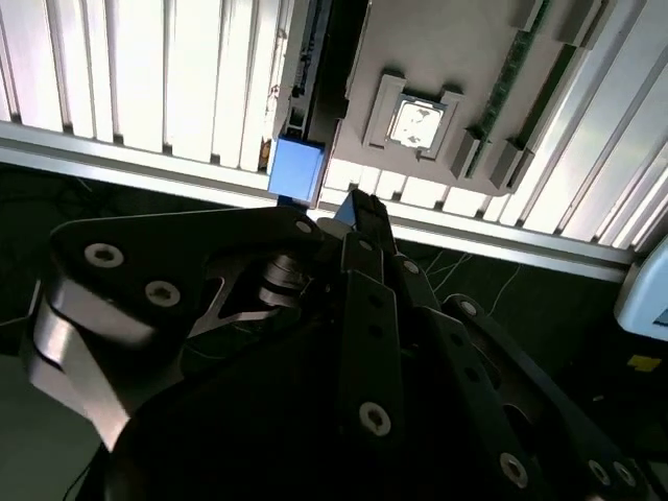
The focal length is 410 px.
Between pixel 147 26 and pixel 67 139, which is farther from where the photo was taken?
pixel 67 139

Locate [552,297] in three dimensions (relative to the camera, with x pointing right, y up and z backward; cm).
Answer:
(82.2, -18.5, -153.4)

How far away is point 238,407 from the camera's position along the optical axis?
0.07 meters

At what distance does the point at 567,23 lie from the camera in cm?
27.8

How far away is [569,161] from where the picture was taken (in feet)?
1.14

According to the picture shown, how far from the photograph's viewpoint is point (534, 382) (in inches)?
3.95

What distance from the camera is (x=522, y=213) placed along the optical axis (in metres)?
0.38

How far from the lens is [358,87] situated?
0.31 m

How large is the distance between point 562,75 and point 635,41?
0.06m

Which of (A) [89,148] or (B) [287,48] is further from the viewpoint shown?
(A) [89,148]

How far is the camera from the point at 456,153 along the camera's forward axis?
33.3cm

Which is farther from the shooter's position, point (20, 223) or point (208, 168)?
point (20, 223)

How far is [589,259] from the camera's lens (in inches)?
15.97

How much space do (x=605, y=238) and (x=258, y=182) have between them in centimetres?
32.9

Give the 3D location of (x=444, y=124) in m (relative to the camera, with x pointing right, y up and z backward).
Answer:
(0.085, 0.095, -0.314)

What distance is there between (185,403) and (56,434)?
1757mm

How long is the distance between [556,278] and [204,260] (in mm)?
1630

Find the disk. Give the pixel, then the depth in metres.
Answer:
[295, 169], 0.183 metres
